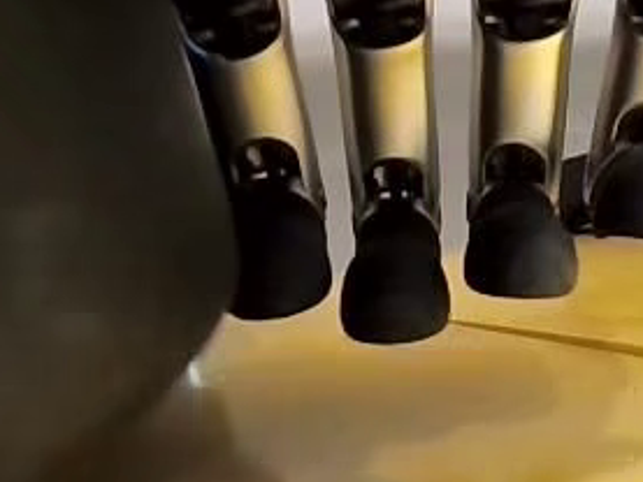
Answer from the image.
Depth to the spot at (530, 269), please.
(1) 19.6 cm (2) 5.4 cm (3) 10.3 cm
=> (3)
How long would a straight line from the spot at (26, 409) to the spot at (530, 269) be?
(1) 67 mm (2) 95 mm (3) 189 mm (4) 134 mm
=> (1)
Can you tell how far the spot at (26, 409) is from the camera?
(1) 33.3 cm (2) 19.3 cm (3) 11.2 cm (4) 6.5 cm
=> (4)
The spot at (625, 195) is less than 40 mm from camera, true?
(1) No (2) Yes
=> (1)
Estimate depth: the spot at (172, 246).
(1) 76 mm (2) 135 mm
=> (1)
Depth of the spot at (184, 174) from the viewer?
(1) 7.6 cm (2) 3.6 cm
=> (1)
